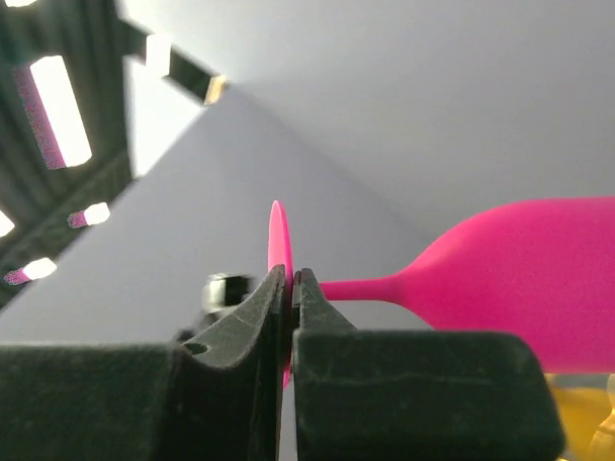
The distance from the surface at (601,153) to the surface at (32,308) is 106.6 cm.
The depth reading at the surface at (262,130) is 103.4 cm.
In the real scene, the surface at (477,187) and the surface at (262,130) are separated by 54.4 cm, point to point.
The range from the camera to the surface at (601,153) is 63.4 cm.
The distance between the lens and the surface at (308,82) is 86.2 cm.
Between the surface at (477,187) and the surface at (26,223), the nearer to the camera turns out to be the surface at (477,187).
